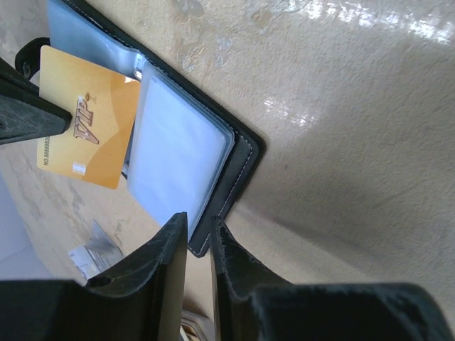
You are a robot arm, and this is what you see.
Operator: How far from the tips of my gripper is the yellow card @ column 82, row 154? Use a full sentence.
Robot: The distance from the fingertips to the yellow card @ column 82, row 154 is 0.097 meters.
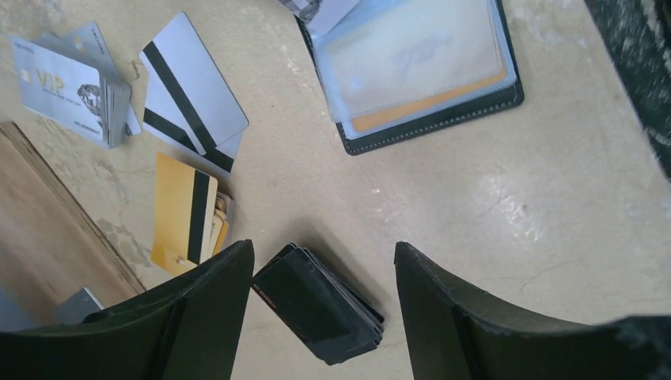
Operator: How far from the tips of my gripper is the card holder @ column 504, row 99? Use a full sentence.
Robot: The distance from the fingertips to the card holder @ column 504, row 99 is 0.120 meters.
